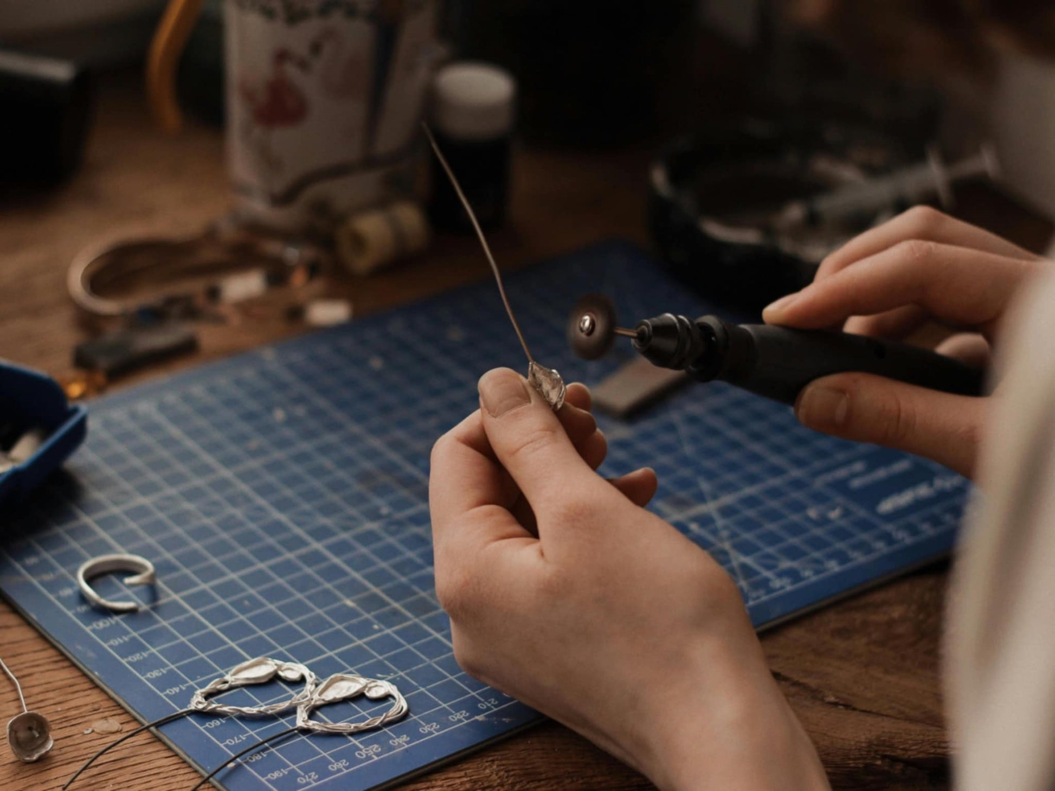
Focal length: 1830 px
farther from lens, the spot at (310, 319) or the handcrafted jewelry piece located at (535, 370) ... spot at (310, 319)
estimated depth of the leaf-shaped silver piece located at (255, 677) (inches) ... 18.9
the small jar with white lid camera distance (inches) ... 27.9
closest to lens, the spot at (772, 256) or the spot at (593, 557) ... spot at (593, 557)
camera-to-spot at (15, 402) distance (inches) ... 22.0
